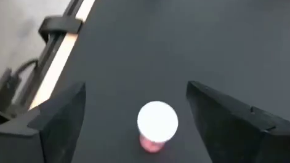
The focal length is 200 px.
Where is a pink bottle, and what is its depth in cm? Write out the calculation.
Position in the image: (157, 125)
Endpoints: (139, 110), (169, 139)
Size in pixels = sqrt((169 - 139)**2 + (139 - 110)**2) = 42 px
True size ~ 2.7 cm
Depth = focal length * true size / size in pixels = 200 * 2.7 / 42 = 12.9 cm
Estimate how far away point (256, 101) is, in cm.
19.5
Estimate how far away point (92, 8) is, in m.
0.293
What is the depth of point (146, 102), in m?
0.204
